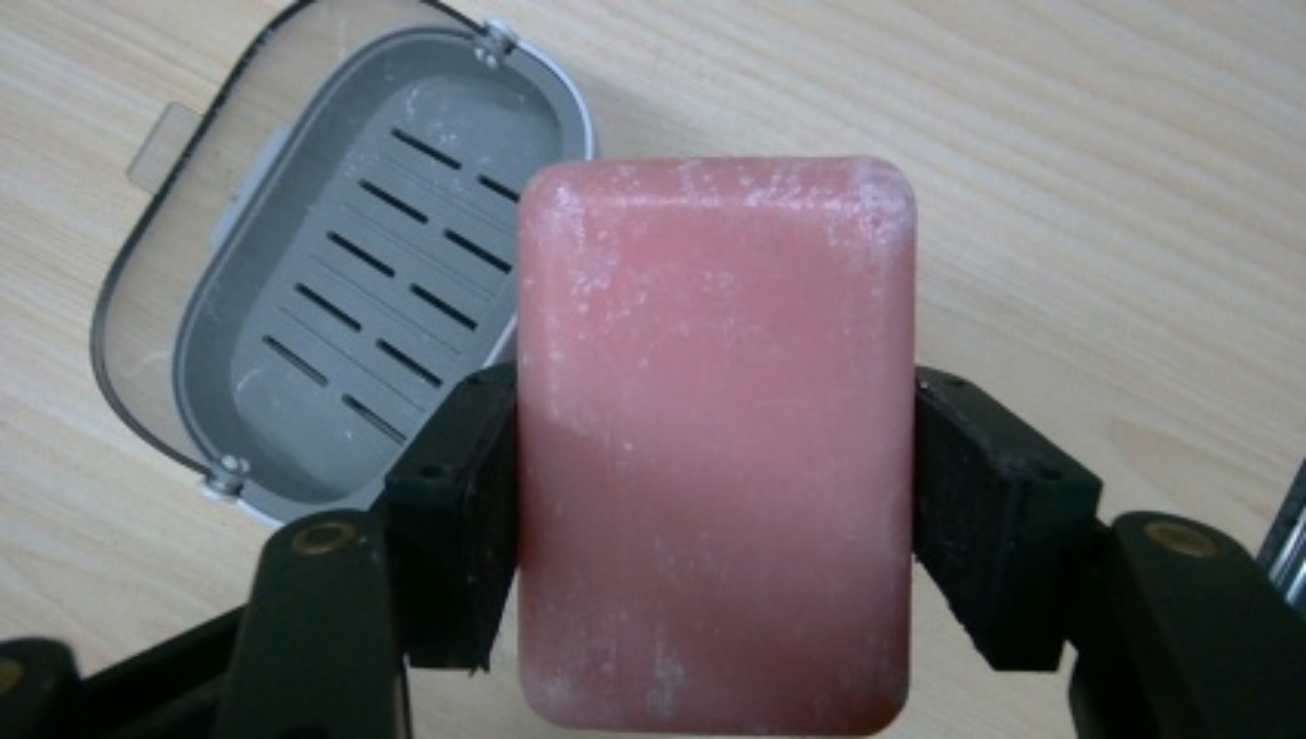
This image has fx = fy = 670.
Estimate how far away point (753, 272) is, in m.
0.081
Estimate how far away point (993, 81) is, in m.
0.206
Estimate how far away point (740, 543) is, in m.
0.083
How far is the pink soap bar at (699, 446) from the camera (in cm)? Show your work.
Real size ≈ 4.9 cm
Edges: (522, 446), (910, 446)
Size in pixels = 910 − 522 = 388 px
Distance = focal length × real size / size in pixels = 670 × 4.9 / 388 = 8.5 cm
